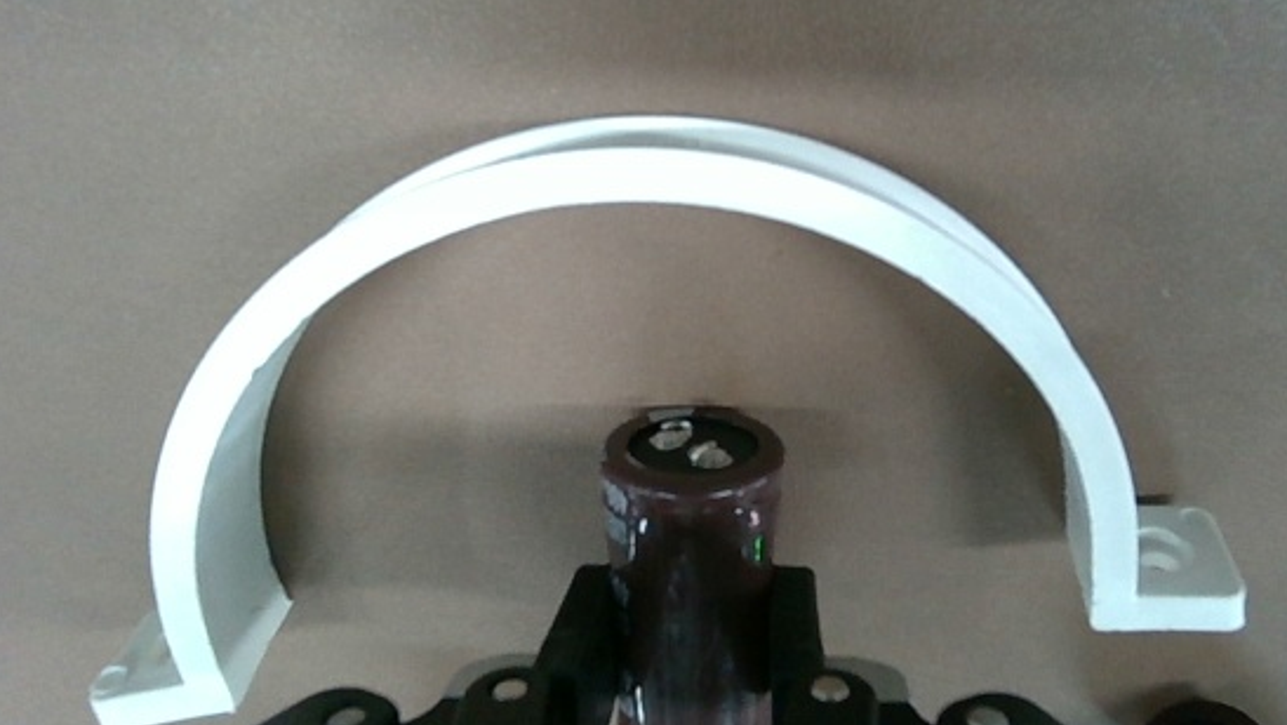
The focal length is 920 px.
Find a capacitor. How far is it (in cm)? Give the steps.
Pixel: (690, 471)
Opposite edges: (619, 606), (765, 606)
Size in pixels = 765 - 619 = 146 px
True size ≈ 2.4 cm
Depth = focal length · true size / size in pixels = 920 · 2.4 / 146 = 15.1 cm
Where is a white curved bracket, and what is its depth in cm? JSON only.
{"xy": [1156, 568], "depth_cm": 15.5}
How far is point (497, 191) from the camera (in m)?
0.122
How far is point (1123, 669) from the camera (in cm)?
19.0
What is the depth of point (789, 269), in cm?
15.2
